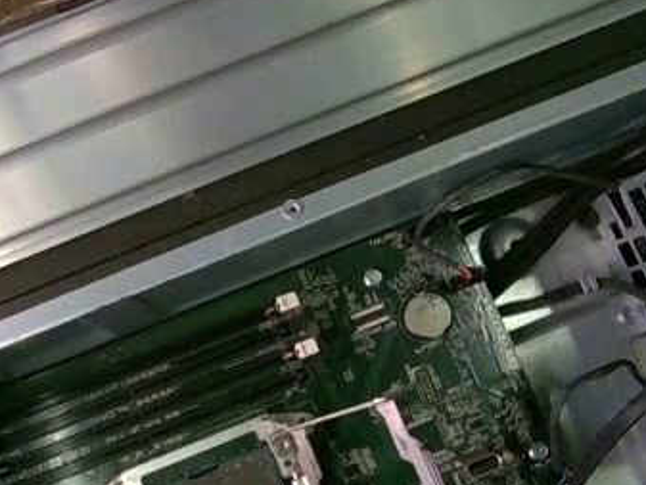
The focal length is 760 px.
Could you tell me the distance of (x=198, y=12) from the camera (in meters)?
0.379

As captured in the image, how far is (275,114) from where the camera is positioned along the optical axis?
370 mm

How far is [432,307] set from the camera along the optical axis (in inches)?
13.04

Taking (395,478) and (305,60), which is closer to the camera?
(395,478)

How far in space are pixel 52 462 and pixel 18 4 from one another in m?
0.222

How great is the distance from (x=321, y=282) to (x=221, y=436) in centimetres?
7.9

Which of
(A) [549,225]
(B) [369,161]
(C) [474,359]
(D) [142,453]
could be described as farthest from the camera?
(A) [549,225]

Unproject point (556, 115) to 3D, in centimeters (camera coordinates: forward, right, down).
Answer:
(19.8, 5.7, -3.1)

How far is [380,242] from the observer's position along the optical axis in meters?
0.341

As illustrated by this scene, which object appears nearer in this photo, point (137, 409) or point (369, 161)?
point (369, 161)

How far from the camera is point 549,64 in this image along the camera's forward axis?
0.653ft

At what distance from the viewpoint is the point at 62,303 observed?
0.582 feet

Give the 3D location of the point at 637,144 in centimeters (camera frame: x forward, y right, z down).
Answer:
(33.7, 13.0, -4.0)

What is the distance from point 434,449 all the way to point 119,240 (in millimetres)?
196

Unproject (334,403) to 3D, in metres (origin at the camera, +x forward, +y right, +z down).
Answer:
(0.326, 0.005, 0.069)

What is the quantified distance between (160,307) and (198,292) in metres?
0.016

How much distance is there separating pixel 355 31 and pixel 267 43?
43 millimetres

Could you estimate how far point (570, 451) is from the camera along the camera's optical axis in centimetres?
34.2

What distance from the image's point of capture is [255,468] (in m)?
0.314

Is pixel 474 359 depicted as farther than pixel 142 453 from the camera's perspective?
Yes

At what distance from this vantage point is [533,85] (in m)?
0.198

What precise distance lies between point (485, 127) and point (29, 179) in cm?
24.3

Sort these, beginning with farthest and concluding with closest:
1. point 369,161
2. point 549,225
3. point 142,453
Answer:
point 549,225 → point 142,453 → point 369,161
